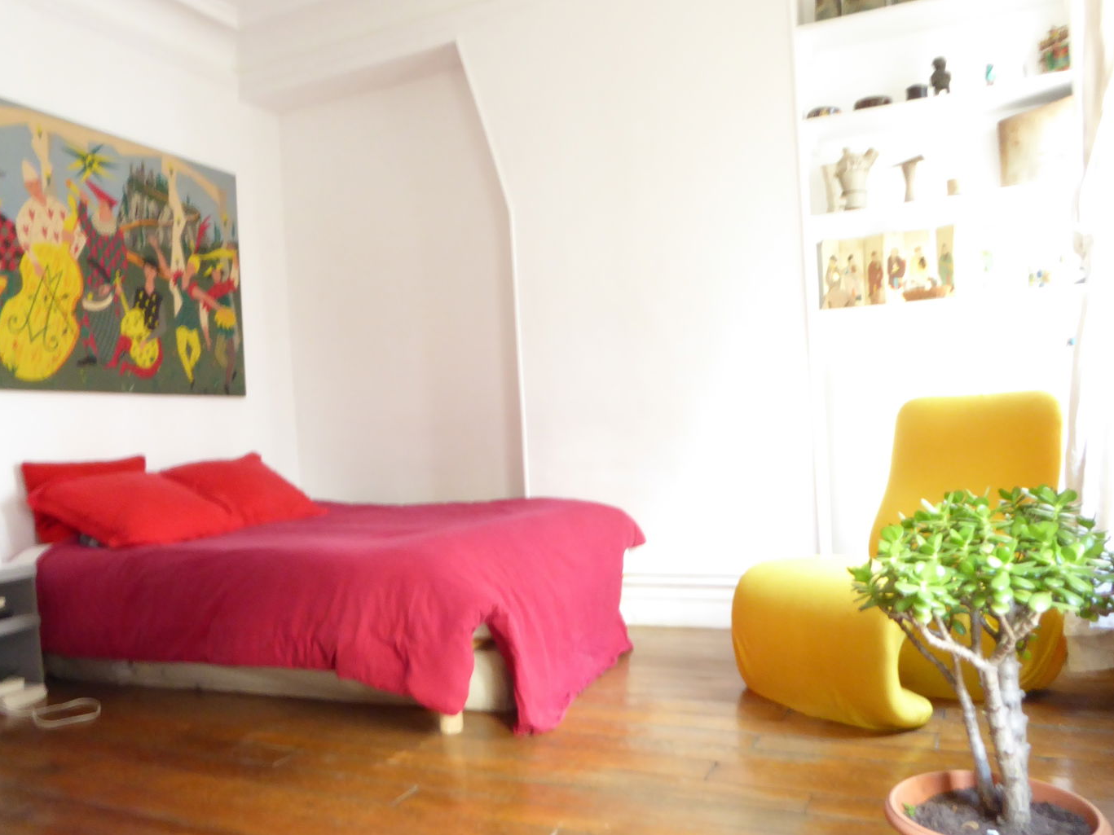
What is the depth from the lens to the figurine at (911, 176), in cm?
344.0
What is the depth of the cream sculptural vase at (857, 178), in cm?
342.7
